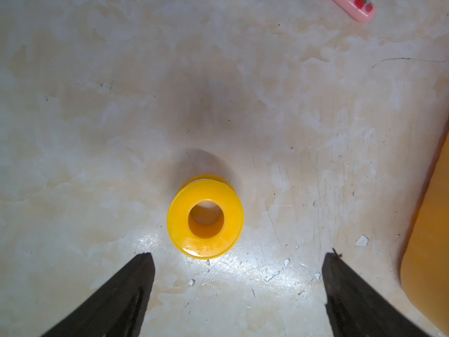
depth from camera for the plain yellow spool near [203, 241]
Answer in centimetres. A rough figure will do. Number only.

14

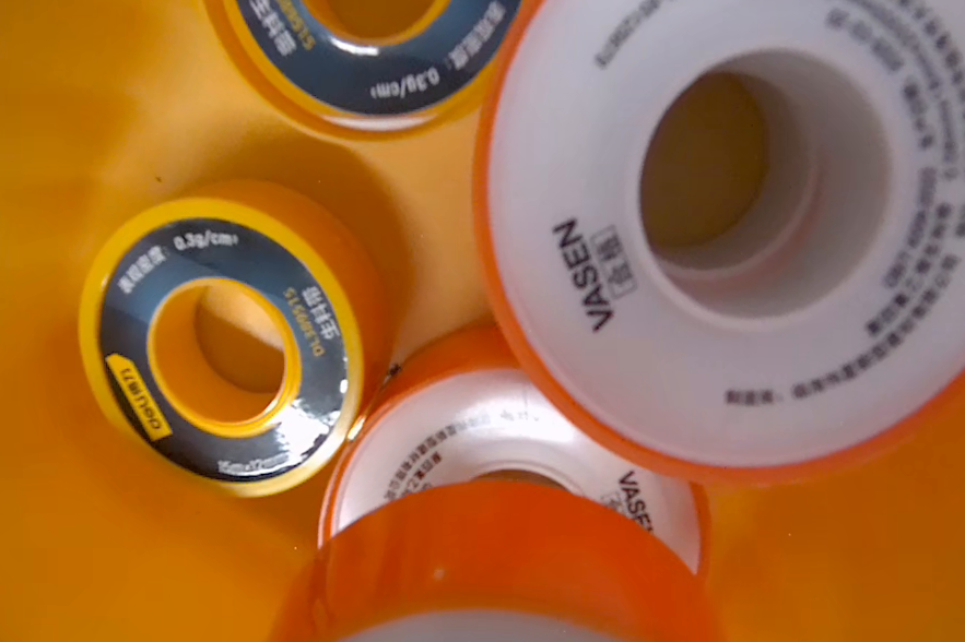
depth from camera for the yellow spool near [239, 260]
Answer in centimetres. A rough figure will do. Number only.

13

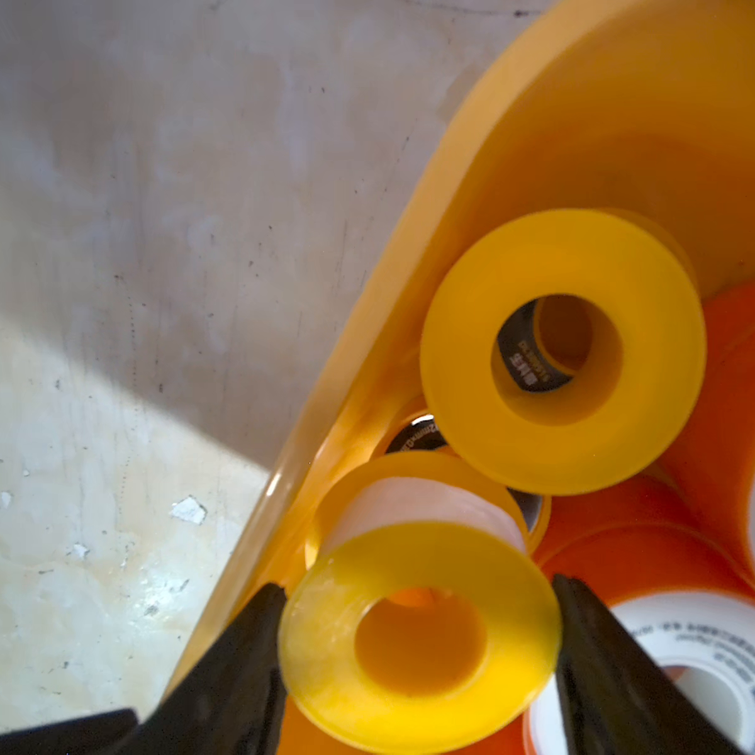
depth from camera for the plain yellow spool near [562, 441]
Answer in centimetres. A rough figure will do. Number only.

10

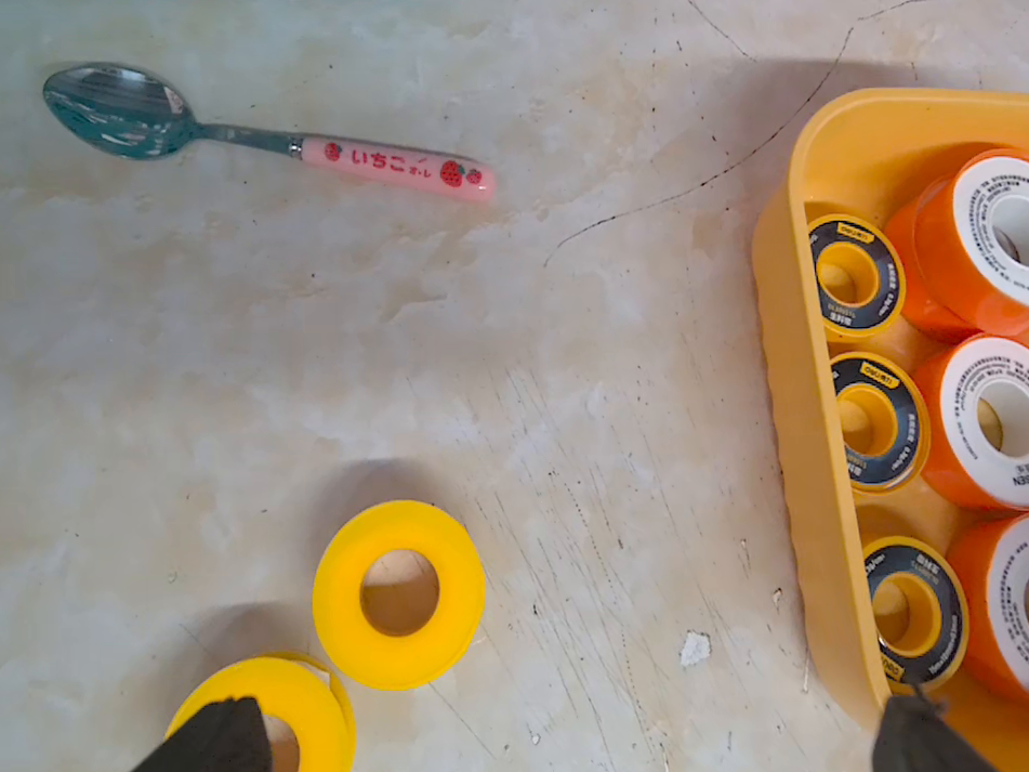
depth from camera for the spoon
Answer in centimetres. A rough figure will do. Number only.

28

